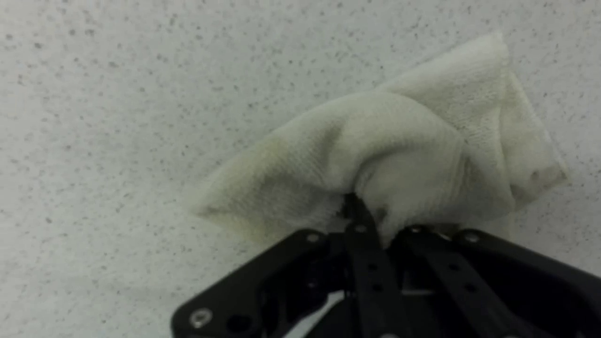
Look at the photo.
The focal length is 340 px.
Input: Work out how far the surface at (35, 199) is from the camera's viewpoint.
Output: 16.0 centimeters.
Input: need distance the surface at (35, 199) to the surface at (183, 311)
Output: 12.0 centimeters.
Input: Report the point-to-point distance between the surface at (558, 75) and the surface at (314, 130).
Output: 12.0 centimeters.
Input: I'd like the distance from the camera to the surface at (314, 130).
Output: 14.3 centimeters.
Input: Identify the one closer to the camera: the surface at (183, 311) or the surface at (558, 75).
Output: The surface at (183, 311).
